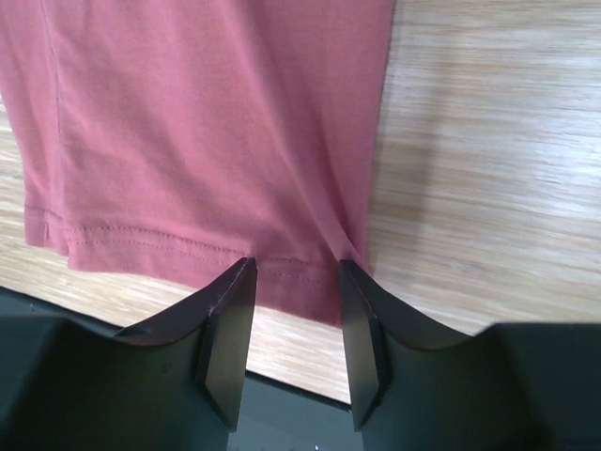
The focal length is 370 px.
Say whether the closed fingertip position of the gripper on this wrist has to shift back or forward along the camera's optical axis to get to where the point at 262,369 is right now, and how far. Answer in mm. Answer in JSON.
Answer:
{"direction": "forward", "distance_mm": 54}

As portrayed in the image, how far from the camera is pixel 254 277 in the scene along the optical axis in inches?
5.77

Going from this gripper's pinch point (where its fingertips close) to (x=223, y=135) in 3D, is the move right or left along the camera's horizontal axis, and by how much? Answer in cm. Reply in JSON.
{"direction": "left", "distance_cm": 2.8}

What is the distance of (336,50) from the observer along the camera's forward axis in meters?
0.122

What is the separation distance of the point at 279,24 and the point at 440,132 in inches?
2.59

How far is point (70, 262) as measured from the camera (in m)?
0.168

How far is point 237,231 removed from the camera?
0.154 meters

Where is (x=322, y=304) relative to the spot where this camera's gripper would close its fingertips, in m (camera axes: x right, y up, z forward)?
(0.012, -0.016, 0.008)

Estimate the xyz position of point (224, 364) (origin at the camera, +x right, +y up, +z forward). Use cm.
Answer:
(-2.0, -3.5, 9.4)

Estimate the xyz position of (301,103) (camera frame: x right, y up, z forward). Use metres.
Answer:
(0.000, 0.043, 0.131)

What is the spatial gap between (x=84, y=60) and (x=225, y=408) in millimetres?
141

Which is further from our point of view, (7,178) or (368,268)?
(7,178)

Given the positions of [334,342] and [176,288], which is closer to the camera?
[334,342]

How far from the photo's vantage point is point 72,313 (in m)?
0.248

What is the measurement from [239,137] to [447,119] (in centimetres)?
7.5

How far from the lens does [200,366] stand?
73 millimetres

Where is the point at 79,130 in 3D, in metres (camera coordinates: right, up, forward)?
(-0.094, 0.040, 0.154)

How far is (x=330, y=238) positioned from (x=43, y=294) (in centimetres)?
22.3

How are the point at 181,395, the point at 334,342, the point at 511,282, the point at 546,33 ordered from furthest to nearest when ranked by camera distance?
the point at 334,342 > the point at 511,282 > the point at 546,33 > the point at 181,395

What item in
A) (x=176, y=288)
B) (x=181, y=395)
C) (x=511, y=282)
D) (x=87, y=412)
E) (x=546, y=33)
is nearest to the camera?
(x=87, y=412)

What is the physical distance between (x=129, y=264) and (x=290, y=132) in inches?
3.93

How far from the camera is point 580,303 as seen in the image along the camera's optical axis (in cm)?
13.1

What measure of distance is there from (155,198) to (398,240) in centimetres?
10.3

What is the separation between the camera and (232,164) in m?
0.145

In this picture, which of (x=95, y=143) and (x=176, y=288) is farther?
(x=176, y=288)

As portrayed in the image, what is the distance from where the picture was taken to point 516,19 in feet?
0.350

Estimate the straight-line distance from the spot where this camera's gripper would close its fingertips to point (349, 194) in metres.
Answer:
0.037
